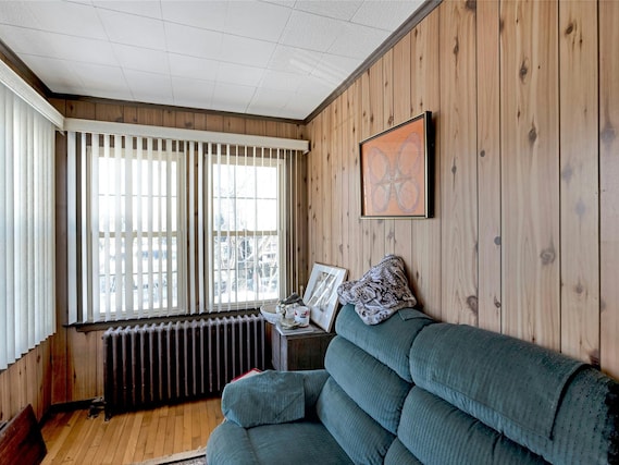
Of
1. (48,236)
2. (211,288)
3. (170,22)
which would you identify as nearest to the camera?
(170,22)

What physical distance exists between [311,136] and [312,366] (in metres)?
2.11

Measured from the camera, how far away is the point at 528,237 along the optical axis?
1.23m

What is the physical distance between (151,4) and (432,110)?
1511 millimetres

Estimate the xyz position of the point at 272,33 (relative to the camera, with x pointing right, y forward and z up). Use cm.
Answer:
(-21, 194, 115)

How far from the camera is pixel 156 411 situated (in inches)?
109

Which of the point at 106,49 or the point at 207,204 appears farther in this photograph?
the point at 207,204

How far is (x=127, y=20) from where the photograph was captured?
71.6 inches

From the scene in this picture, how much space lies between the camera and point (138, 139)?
290 cm

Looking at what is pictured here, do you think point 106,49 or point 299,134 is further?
point 299,134

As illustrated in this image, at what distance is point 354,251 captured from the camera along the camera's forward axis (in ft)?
8.23

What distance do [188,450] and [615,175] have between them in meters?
2.69

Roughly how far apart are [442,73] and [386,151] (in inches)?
20.3

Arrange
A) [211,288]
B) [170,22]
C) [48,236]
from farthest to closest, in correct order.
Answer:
1. [211,288]
2. [48,236]
3. [170,22]

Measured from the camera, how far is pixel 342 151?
2.70 meters

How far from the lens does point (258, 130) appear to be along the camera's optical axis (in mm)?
3348

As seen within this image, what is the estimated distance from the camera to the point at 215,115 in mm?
3221

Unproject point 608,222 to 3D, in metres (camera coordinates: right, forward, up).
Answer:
(0.89, 1.00, 0.03)

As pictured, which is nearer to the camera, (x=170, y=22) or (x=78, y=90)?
(x=170, y=22)

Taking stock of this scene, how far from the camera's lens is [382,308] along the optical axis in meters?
1.74

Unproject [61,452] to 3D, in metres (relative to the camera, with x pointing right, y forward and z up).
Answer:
(-1.64, 2.24, -1.45)

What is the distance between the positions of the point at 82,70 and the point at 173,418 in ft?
8.77

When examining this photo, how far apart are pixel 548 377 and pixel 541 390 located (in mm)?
43
